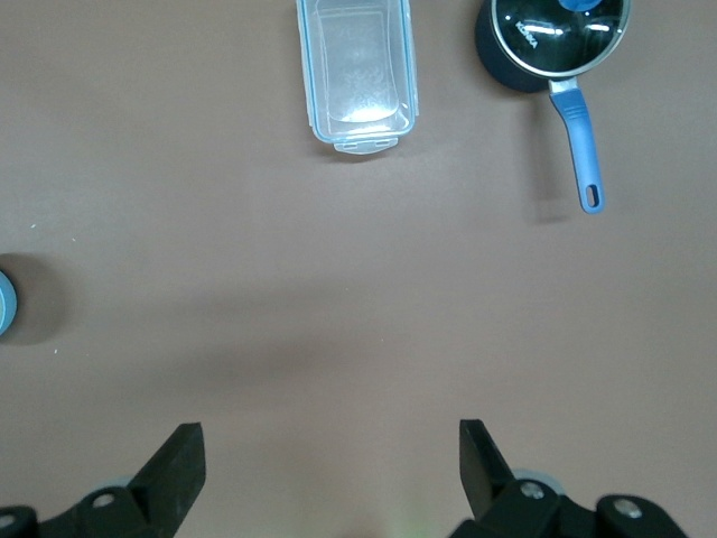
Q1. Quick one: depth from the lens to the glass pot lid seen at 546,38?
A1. Around 20.7 in.

